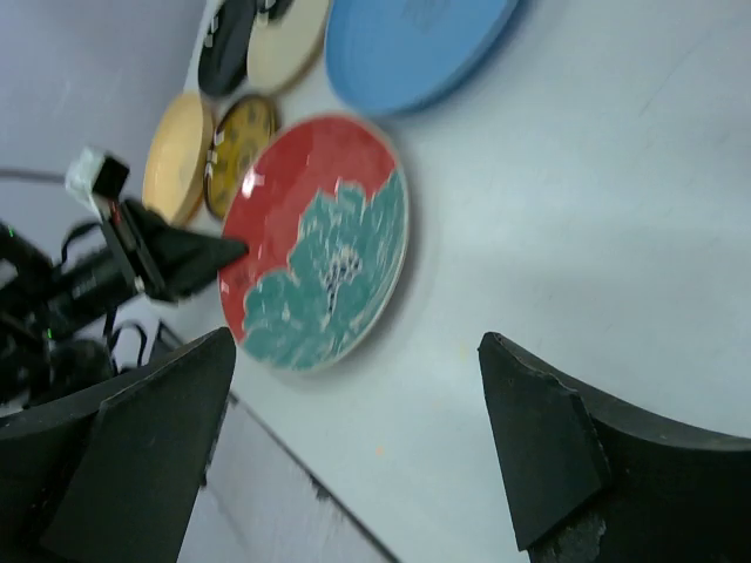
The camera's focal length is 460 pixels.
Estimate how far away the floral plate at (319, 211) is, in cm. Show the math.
Physical span: about 21.0 cm
Edge pixels: (263, 361), (364, 125)
Apparent span = sqrt((364 - 263)^2 + (361 - 125)^2) = 257 px
Depth = focal length * physical span / apparent span = 460 * 21.0 / 257 = 37.6 cm
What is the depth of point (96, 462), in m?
0.074
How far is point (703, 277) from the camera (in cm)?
20.4
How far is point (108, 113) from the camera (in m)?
0.710
